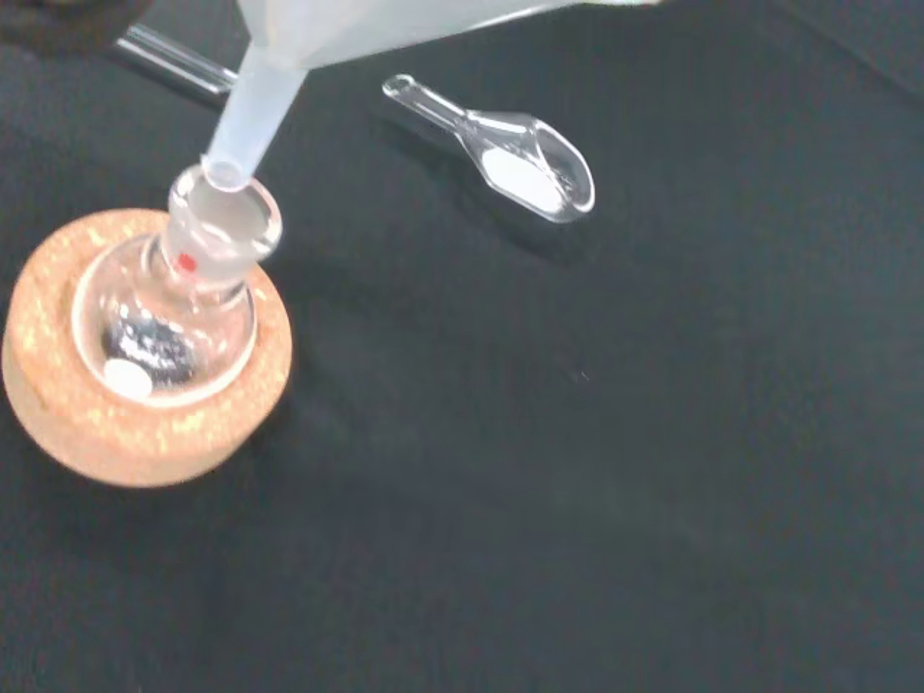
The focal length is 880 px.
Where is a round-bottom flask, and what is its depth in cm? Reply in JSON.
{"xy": [162, 314], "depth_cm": 23.7}
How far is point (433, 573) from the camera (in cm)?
29.9
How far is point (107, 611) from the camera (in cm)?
24.4
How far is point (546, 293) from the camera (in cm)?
38.1
